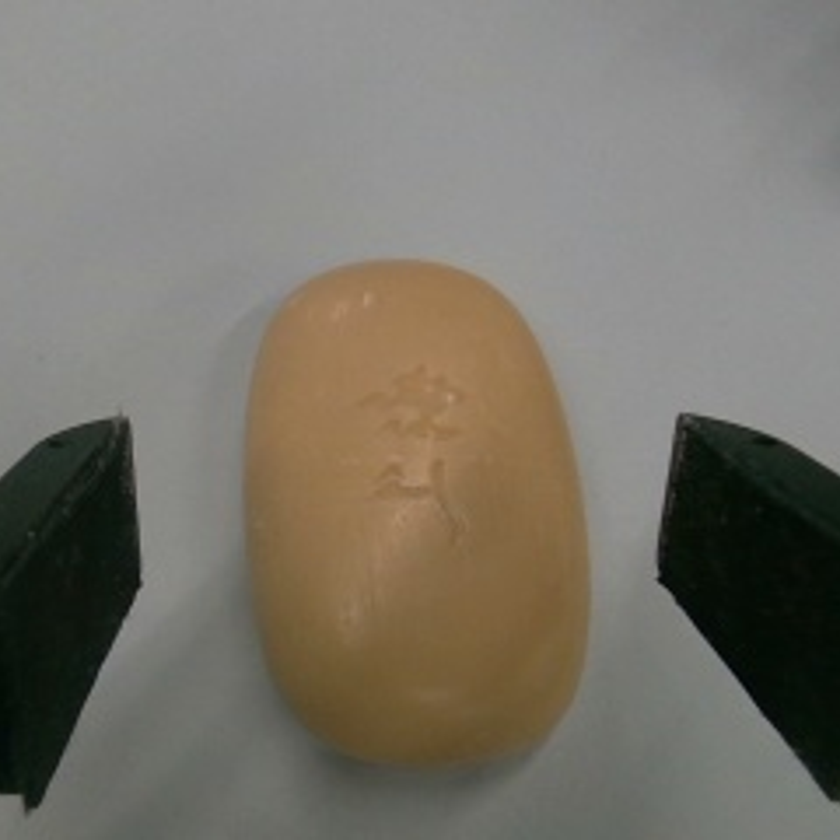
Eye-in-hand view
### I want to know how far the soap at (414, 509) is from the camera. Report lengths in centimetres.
~12.2 cm.

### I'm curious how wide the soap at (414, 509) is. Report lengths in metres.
~0.057 m.

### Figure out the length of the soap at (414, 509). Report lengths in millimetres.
~90 mm.

